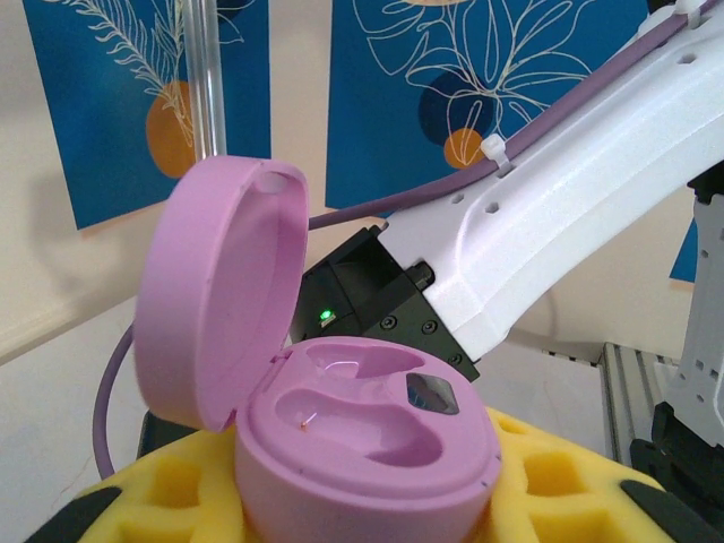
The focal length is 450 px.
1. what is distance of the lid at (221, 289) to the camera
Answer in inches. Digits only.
3.0
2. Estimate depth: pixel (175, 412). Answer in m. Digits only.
0.068
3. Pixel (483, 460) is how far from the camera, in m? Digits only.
0.069
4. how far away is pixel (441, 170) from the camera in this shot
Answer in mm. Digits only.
688
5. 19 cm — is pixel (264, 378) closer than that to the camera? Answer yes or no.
Yes.
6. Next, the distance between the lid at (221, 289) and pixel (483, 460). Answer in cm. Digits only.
5.1
